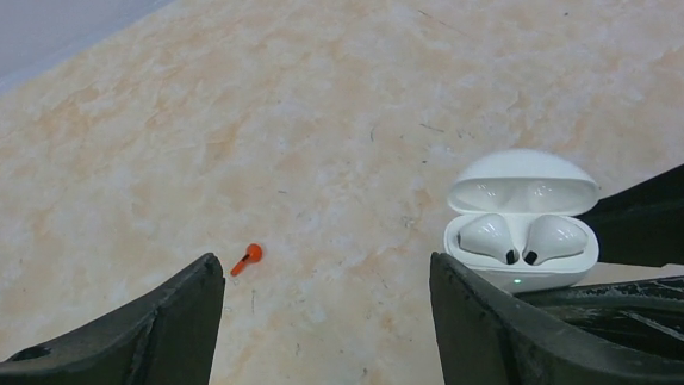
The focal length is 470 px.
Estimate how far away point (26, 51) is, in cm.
56.1
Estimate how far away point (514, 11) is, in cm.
49.8
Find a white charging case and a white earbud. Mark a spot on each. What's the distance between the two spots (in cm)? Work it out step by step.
White charging case: at (517, 184), depth ≈ 14.8 cm
White earbud: at (486, 235), depth ≈ 14.6 cm
Gap in the image plane ≈ 1.9 cm
Depth gap = 14.8 − 14.6 = 0.2 cm
Total distance = √(gap in the image plane² + depth gap²) = √(1.9² + 0.2²) = 1.9 cm
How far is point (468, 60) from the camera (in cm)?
47.3
